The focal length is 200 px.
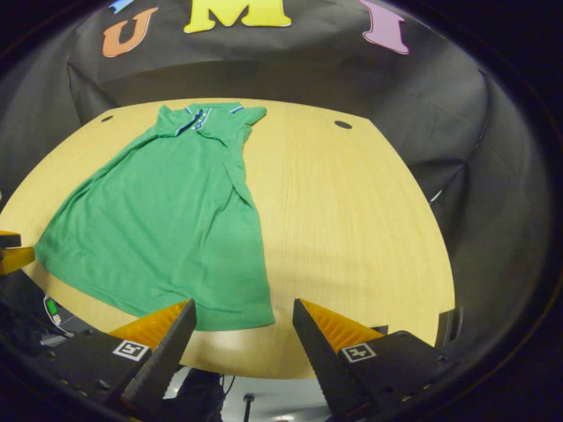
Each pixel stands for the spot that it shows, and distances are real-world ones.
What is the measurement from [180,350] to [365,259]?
23.3 cm

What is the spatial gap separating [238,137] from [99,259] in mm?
345

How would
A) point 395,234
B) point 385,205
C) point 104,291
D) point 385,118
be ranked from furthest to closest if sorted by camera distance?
point 385,118 > point 385,205 > point 395,234 > point 104,291

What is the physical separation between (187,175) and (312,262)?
9.28 inches

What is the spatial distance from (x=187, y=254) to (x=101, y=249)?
12.5cm

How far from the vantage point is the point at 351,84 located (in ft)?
1.63

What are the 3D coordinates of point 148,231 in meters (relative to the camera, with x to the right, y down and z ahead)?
(-0.166, 0.028, 0.209)

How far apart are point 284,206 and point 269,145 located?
0.584ft

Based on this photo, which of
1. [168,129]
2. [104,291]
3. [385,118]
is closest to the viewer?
[104,291]

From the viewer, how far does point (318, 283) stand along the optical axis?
0.687 ft

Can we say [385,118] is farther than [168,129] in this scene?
Yes

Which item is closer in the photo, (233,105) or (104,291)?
(104,291)

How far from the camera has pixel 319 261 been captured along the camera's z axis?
229mm

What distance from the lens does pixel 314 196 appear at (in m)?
0.30

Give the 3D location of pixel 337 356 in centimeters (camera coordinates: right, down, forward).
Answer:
(3.1, 7.7, 6.8)

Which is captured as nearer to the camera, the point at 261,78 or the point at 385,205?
the point at 385,205

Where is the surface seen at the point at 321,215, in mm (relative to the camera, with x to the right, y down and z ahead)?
(56, 7, 276)

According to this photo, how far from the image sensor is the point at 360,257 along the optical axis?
0.789 ft

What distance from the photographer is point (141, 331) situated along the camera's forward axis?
0.07 meters

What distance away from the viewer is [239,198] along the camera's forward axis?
269 millimetres

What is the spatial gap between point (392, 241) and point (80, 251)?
44.9cm

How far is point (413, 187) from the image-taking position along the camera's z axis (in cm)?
37.4

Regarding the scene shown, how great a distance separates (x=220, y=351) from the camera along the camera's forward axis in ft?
0.46
